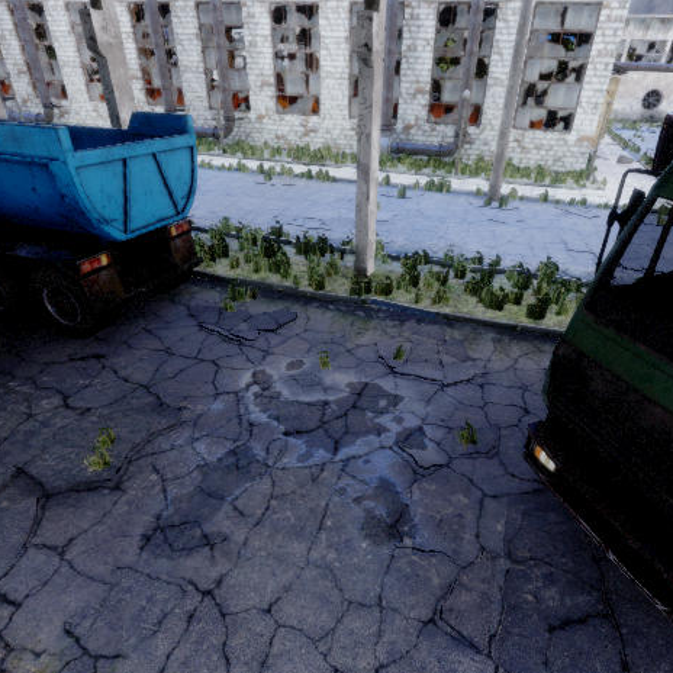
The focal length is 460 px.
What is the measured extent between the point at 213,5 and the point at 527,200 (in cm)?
1979

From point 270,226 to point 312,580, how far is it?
10.8 metres

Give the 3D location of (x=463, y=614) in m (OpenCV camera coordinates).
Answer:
(1.11, 2.44, 3.78)

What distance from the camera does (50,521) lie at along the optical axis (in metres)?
4.86

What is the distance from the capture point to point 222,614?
3919mm

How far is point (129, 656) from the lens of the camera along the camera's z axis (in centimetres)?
363

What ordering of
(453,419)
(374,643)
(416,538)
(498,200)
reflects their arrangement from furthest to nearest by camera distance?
(498,200), (453,419), (416,538), (374,643)

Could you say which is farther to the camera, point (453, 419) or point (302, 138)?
point (302, 138)

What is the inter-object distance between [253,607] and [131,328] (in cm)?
612

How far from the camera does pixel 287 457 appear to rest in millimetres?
5671

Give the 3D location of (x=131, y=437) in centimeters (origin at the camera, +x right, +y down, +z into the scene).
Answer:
(-258, 131, 595)

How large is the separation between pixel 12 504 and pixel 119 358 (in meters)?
3.12

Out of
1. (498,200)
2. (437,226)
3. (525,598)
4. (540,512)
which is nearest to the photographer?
(525,598)

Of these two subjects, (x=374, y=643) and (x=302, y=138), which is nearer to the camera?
(x=374, y=643)

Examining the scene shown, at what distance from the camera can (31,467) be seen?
215 inches

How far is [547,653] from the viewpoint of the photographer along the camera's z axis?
3.49m

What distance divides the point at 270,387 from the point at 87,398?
256cm

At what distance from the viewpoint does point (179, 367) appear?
753 cm

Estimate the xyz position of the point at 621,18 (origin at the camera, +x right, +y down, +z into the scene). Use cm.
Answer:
(1272, -1398, 2132)

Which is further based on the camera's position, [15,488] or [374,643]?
[15,488]

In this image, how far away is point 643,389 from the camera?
9.87ft

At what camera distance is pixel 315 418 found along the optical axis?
636 cm

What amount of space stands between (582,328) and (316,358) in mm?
4800
